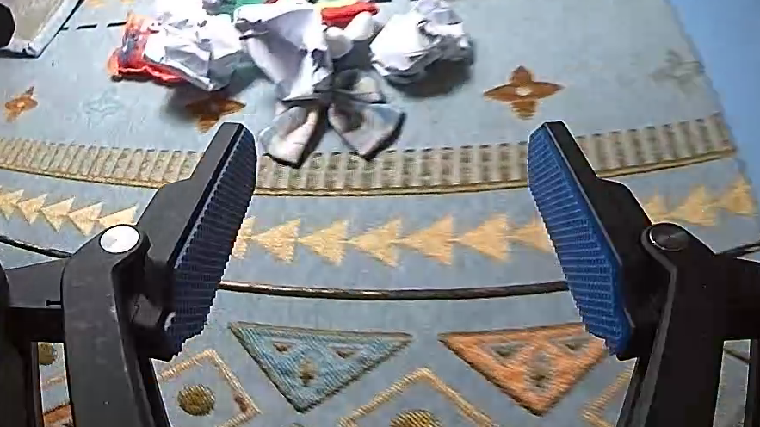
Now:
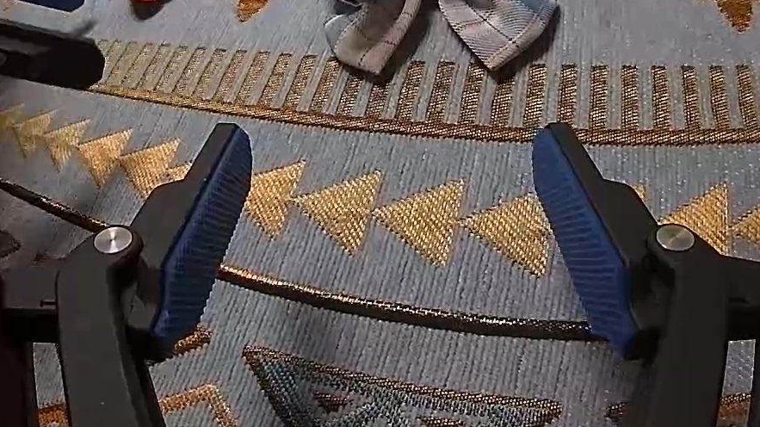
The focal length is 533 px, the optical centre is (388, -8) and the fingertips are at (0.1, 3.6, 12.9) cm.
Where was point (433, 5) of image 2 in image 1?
[325, 118]
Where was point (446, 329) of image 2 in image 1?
[342, 299]
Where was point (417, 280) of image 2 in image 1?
[325, 274]
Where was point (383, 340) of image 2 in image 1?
[309, 308]
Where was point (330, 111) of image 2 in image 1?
[267, 186]
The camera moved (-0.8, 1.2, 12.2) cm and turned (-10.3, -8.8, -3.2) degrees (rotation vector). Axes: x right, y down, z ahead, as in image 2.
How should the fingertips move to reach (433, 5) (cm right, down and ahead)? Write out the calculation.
In image 1: (325, 118)
Lens distortion: too large to triangulate
Estimated depth ~ 20.4 cm
Right of the camera = (x - centre x) * depth / focal length = (433 - 388) * 20.4 / 533 = 1.7 cm
Down from the camera = (y - centre y) * depth / focal length = (5 - (-8)) * 20.4 / 533 = 0.5 cm
Offset = (right, down, depth) - fingertips = (1.7, 0.5, 20.4) - (0.1, 3.6, 12.9) = (1.6, -3.1, 7.5) cm
Between the fingers? no
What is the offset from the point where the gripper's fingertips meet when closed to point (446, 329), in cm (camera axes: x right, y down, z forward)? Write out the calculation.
In image 1: (342, 299)
Lens distortion: large, but it mostly cancels out here
Corrected for the turn = (342, 299) rotated by (10.3, 8.8, 3.2) degrees = (411, 181)
Disparity in y = 181 - 329 = -148 px
Pixels from centre = 181 - (-8) = 189 px
Depth = (focal length * move down - pixels from centre * move ahead) / disparity = (533 * 1.2 - 189 * 12.2) / (-148) = (639.6 - 2305.8) / (-148) = -1666.2 / (-148) = 11.3 cm
Right of the camera ~ 1.4 cm
Down from the camera ~ 8.4 cm
Offset = (right, down, depth) - fingertips = (1.4, 8.4, 11.3) - (0.1, 3.6, 12.9) = (1.3, 4.8, -1.6) cm
Between the fingers? no
